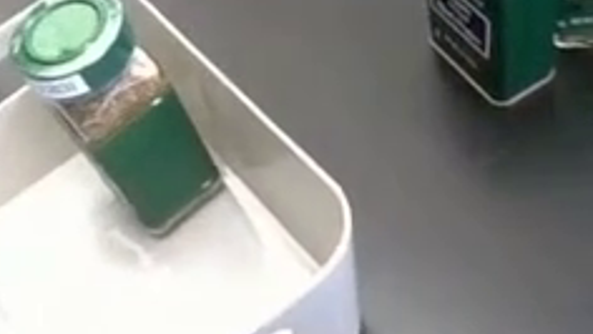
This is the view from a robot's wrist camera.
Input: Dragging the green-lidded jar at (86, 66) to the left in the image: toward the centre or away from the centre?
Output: away from the centre
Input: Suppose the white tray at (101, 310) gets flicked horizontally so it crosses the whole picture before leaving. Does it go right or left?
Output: right
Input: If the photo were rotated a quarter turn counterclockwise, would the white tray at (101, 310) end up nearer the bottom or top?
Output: bottom
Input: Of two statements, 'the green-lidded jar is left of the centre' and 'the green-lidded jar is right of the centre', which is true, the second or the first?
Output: the first
